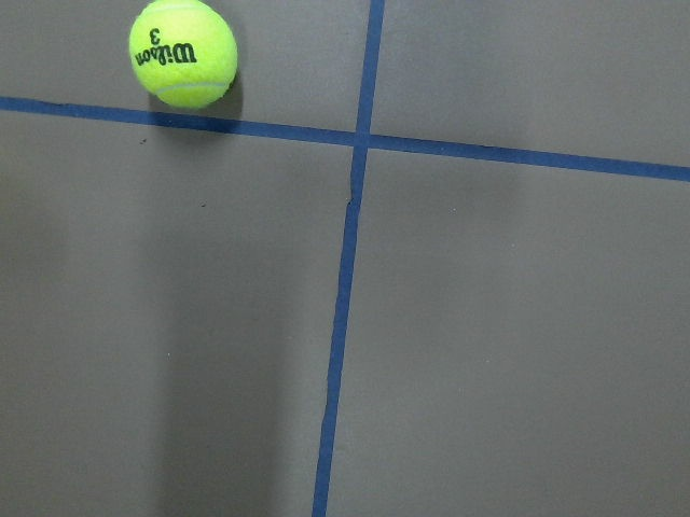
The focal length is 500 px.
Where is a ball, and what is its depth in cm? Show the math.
Location: (183, 47)
Edge pixels: (130, 54), (236, 54)
Size in the image = 236 - 130 = 106 px
Physical size: about 6.4 cm
Depth = focal length * physical size / size in the image = 500 * 6.4 / 106 = 30.2 cm
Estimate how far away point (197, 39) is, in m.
0.30
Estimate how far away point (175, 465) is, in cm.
36.8
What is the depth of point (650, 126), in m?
0.35
